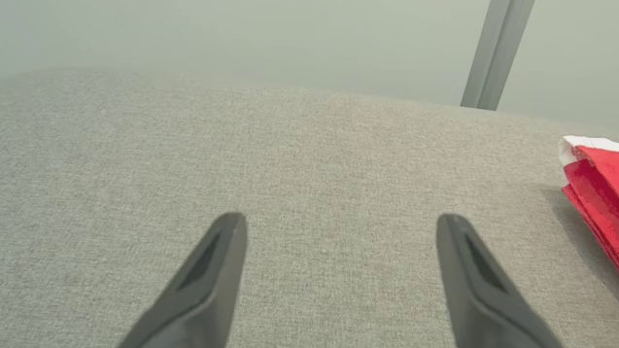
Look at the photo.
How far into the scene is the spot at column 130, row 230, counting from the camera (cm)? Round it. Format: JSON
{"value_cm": 26}

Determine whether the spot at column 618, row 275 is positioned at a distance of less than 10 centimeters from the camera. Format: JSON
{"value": false}

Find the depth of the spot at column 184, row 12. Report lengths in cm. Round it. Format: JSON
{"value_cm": 71}

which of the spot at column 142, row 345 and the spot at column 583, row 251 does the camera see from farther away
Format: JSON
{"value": "spot at column 583, row 251"}

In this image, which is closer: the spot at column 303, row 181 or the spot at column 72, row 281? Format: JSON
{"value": "spot at column 72, row 281"}

